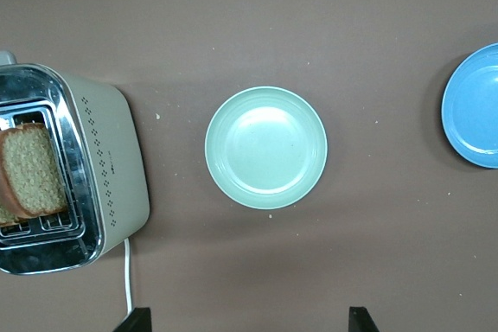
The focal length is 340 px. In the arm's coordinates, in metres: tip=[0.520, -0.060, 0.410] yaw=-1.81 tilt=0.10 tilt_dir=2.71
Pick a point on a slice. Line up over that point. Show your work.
Slice: pixel (28, 186)
Where the gripper would land: (271, 178)
Gap right in the picture ≈ -0.265 m
Gap up in the picture ≈ 0.029 m (as if seen from straight overhead; perspective puts the point's pixel below the landing spot)
Picture right, in the arm's axes = (cos(yaw), sin(yaw)) = (cos(-1.81), sin(-1.81)) = (-0.237, -0.972)
Picture up, in the arm's axes = (-sin(yaw), cos(yaw)) = (0.972, -0.237)
Move = gap right × picture right + gap up × picture up = -0.265 × (-0.237, -0.972) + 0.029 × (0.972, -0.237) = (0.091, 0.251) m
Goal = tip + move = (0.520, -0.060) + (0.091, 0.251) = (0.611, 0.191) m
Length of the move = √(0.091² + 0.251²) = 0.267 m
Already lined up (within 0.02 m)? 0.267 ≥ 0.02, so no
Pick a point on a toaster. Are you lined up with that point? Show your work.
Toaster: pixel (84, 114)
Where the gripper would land: (271, 178)
Gap right in the picture ≈ -0.222 m
Gap up in the picture ≈ 0.108 m
Picture right, in the arm's axes = (cos(yaw), sin(yaw)) = (cos(-1.81), sin(-1.81)) = (-0.237, -0.972)
Picture up, in the arm's axes = (-sin(yaw), cos(yaw)) = (0.972, -0.237)
Move = gap right × picture right + gap up × picture up = -0.222 × (-0.237, -0.972) + 0.108 × (0.972, -0.237) = (0.158, 0.190) m
Goal = tip + move = (0.520, -0.060) + (0.158, 0.190) = (0.678, 0.130) m
Length of the move = √(0.158² + 0.190²) = 0.247 m
Lined up (within 0.02 m)? 0.247 ≥ 0.02, so no
